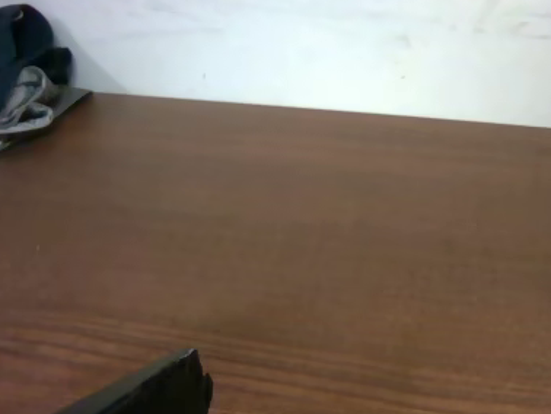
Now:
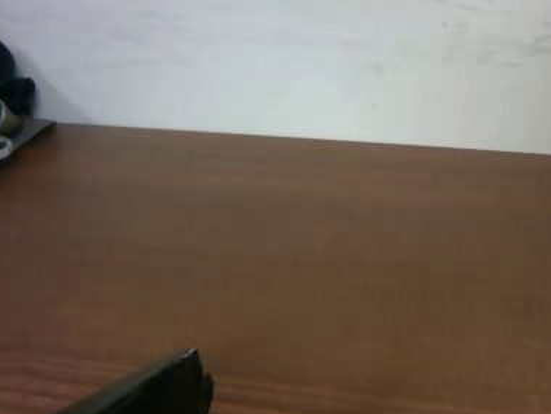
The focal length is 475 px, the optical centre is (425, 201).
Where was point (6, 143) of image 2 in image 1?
[47, 112]
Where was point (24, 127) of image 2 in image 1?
[62, 96]
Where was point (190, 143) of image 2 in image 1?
[220, 114]
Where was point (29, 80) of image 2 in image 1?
[67, 50]
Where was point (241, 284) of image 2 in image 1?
[272, 254]
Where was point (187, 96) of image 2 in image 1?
[217, 67]
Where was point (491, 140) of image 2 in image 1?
[520, 115]
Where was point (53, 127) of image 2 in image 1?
[89, 96]
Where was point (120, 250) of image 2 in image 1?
[156, 217]
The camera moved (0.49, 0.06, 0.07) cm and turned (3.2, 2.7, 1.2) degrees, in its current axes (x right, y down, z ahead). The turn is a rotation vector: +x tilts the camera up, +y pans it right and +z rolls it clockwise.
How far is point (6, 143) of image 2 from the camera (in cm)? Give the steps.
In image 1: (47, 112)
Lens distortion: too large to triangulate
Estimated depth ≈ 50.8 cm
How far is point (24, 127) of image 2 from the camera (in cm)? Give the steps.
In image 1: (62, 96)
Lens distortion: too large to triangulate
Estimated depth ≈ 55.9 cm
